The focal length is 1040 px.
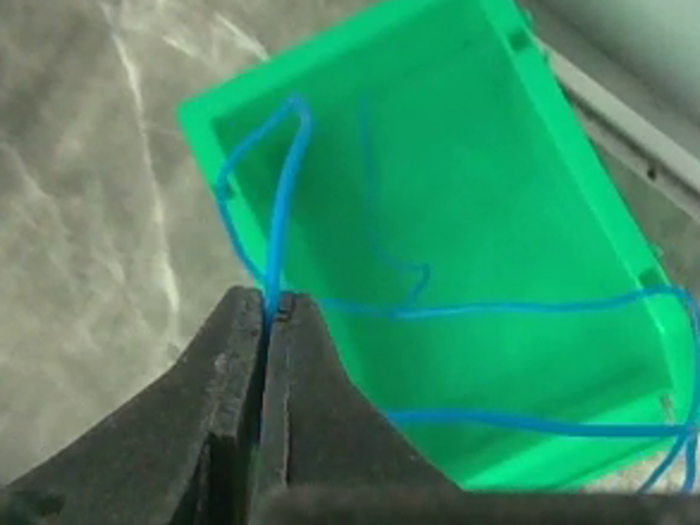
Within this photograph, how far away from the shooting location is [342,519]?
33 millimetres

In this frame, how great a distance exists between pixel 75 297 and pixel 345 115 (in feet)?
0.453

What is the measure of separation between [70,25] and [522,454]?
0.262 meters

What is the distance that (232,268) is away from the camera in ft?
1.414

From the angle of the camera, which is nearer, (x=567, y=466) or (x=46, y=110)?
(x=567, y=466)

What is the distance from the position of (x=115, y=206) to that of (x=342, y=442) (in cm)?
36.6

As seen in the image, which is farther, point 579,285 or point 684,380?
point 579,285

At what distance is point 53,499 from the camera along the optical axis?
0.240 ft

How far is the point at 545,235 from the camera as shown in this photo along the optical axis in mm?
408

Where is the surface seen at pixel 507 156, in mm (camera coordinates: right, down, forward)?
(62, -43, 413)

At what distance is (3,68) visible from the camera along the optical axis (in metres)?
0.449

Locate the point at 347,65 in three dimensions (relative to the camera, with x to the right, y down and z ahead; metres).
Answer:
(-0.001, -0.070, 0.365)

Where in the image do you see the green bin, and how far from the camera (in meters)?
(428, 220), 0.417 meters

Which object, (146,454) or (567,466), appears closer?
(146,454)

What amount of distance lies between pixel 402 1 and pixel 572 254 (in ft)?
0.403

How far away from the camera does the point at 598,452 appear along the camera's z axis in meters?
0.370

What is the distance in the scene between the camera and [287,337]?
0.119 m

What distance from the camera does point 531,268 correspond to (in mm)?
409
